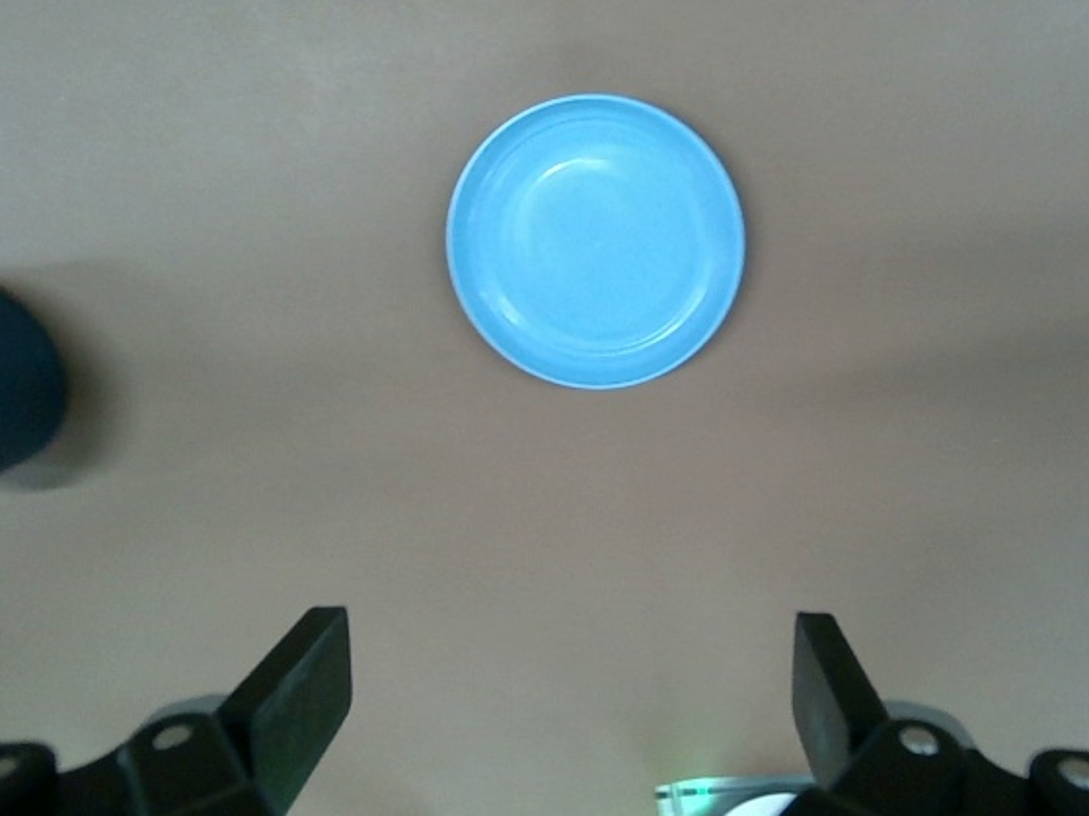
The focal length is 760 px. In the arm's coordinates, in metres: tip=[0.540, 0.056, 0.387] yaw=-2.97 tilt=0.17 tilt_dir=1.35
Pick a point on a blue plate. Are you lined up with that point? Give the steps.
Blue plate: at (595, 226)
Going straight down, the gripper lands at: (641, 291)
Offset right in the picture ≈ -0.032 m
Offset up in the picture ≈ 0.045 m
Picture right, in the arm's axes = (cos(yaw), sin(yaw)) = (cos(-2.97), sin(-2.97)) = (-0.985, -0.171)
Picture up, in the arm's axes = (-sin(yaw), cos(yaw)) = (0.171, -0.985)
Move = offset right × picture right + offset up × picture up = -0.032 × (-0.985, -0.171) + 0.045 × (0.171, -0.985) = (0.039, -0.039) m
New position = tip + move = (0.540, 0.056) + (0.039, -0.039) = (0.579, 0.017) m
Length of the move = √(0.039² + (-0.039)²) = 0.055 m
Lined up (within 0.02 m)? 0.055 ≥ 0.02, so no
